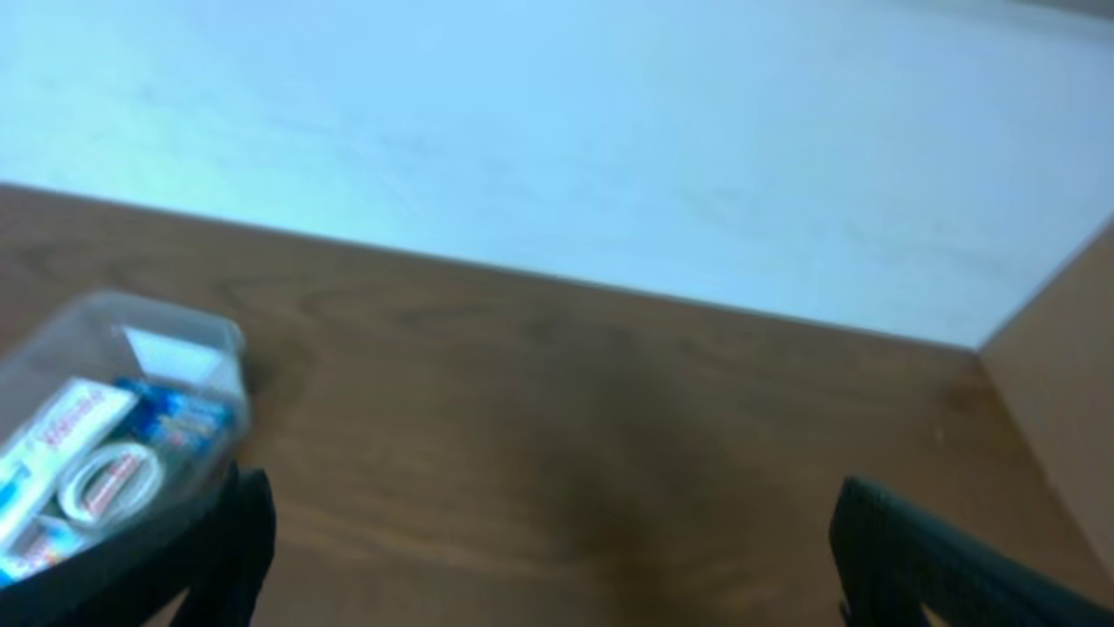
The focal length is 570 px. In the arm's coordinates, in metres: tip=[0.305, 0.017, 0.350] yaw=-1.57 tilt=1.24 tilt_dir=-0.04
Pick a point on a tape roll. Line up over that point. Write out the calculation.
Tape roll: at (114, 481)
Going straight down, the gripper lands: below the picture
Offset right in the picture ≈ -0.264 m
Offset up in the picture ≈ 0.146 m
Picture right, in the arm's axes = (cos(yaw), sin(yaw)) = (cos(-1.57), sin(-1.57)) = (0.001, -1.000)
Picture up, in the arm's axes = (-sin(yaw), cos(yaw)) = (1.000, 0.001)
Move = offset right * picture right + offset up * picture up = -0.264 * (0.001, -1.000) + 0.146 * (1.000, 0.001) = (0.146, 0.264) m
Goal = tip + move = (0.305, 0.017) + (0.146, 0.264) = (0.451, 0.281) m
Distance to move = sqrt(0.146^2 + 0.264^2) = 0.302 m
Lined up to begin with (within 0.02 m)? 0.302 >= 0.02, so no
